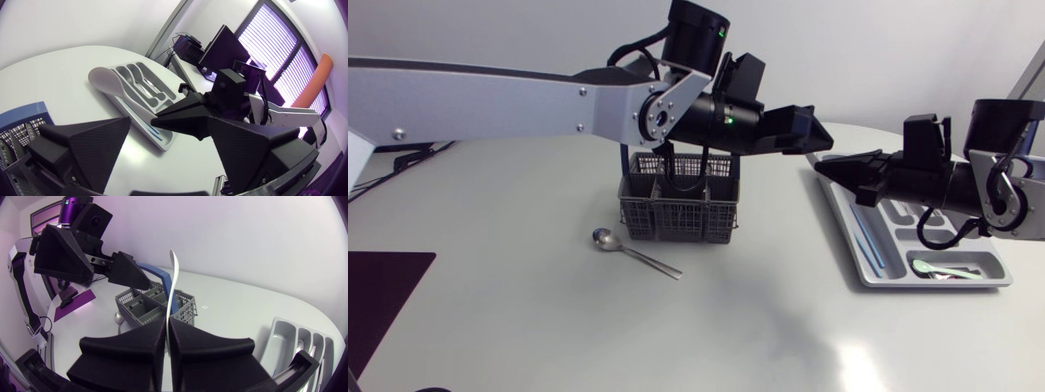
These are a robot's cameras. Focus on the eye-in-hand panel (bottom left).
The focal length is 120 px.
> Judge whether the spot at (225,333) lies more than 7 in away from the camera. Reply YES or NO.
YES
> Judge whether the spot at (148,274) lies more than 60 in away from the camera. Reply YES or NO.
NO
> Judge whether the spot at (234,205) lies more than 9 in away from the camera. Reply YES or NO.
YES
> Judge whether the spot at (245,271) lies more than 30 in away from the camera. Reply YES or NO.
NO
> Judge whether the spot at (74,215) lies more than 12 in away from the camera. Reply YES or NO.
NO
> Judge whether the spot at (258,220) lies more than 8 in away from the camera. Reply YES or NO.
YES
